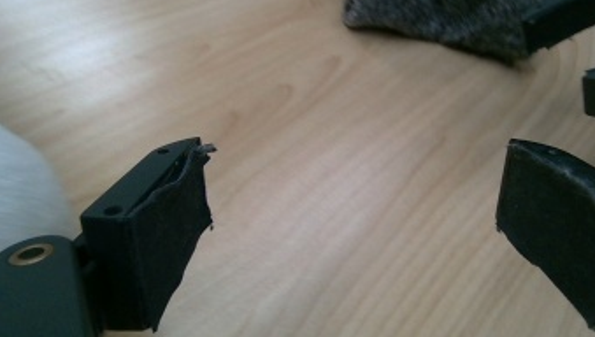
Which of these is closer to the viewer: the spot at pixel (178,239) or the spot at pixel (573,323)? The spot at pixel (178,239).
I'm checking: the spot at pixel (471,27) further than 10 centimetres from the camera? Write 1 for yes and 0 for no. 1
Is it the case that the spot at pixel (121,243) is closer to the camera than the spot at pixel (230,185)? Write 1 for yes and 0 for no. 1
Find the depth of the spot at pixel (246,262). Around 18 centimetres.
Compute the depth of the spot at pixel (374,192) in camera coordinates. Around 21 centimetres.
